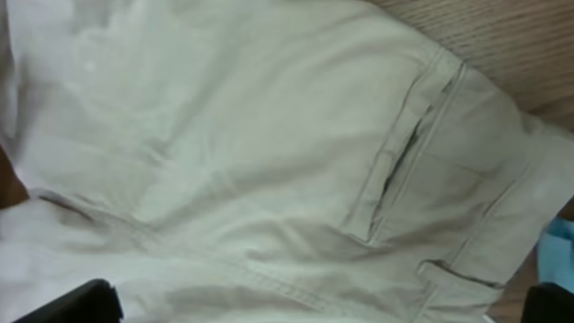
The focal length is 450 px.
Left/right offset of the beige cloth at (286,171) with respect to the end effector? [centimetres] Tell me briefly.

Maybe 2.5cm to the left.

How far forward must the end effector still travel before its fingertips come level with the beige cloth? [centimetres] Tell me briefly.

That'd be 20.7cm.

